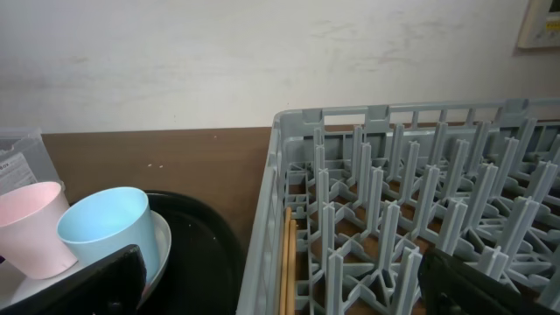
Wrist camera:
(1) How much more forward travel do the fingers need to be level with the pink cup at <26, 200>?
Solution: approximately 18.4cm
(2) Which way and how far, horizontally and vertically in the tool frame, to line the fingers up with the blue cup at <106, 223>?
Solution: left by 17.4cm, down by 10.8cm
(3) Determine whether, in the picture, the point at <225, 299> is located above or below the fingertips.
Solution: below
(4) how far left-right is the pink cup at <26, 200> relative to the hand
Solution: left by 27.4cm
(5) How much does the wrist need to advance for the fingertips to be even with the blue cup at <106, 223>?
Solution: approximately 15.8cm
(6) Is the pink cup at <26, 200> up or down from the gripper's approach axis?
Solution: down
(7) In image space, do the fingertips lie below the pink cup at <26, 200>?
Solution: yes
